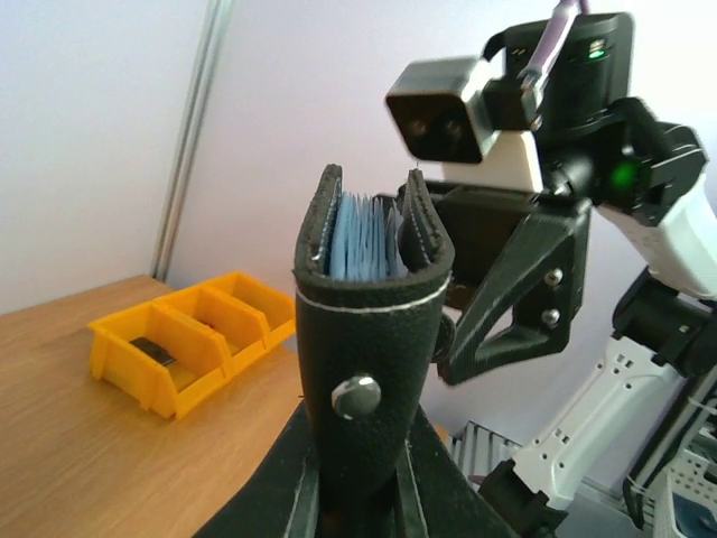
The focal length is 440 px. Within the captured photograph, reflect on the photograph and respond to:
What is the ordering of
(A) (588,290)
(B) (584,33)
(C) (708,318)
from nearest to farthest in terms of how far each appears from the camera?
(B) (584,33) < (C) (708,318) < (A) (588,290)

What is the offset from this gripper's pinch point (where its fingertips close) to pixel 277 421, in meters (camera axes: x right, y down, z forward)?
(-0.118, 0.202, 0.565)

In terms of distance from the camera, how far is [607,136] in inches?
10.62

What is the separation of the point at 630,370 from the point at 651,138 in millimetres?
282

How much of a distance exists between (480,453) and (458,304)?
619 millimetres

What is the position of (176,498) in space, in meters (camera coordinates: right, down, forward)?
(-0.202, 0.263, 0.492)

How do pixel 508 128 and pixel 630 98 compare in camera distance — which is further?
pixel 630 98

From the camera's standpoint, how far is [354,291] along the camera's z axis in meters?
0.05

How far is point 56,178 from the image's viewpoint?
666mm

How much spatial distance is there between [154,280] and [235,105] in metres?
0.40

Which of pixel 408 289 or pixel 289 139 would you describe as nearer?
pixel 408 289

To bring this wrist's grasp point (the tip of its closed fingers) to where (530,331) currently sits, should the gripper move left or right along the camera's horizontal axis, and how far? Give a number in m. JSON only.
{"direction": "right", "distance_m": 0.078}

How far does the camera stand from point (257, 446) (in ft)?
1.98

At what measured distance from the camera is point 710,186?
2.099 ft

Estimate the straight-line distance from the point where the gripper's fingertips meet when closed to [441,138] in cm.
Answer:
14.3

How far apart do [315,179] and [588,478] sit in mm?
733

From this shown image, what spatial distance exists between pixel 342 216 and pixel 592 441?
1.604ft

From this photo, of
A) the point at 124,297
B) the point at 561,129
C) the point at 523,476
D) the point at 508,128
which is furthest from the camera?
the point at 124,297

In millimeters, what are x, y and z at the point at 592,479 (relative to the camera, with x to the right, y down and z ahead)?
(421, 379, 772)

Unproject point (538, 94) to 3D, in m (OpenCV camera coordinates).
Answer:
(0.075, -0.070, 0.178)

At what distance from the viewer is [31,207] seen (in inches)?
25.57

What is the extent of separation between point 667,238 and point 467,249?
21.5 cm

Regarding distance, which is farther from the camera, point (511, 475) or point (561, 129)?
point (511, 475)

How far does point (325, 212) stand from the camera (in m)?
0.08

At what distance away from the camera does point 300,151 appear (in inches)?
32.82

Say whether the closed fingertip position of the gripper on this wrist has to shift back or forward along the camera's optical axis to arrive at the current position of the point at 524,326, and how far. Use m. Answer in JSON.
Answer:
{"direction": "forward", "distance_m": 0.103}

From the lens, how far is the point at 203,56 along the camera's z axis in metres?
0.83
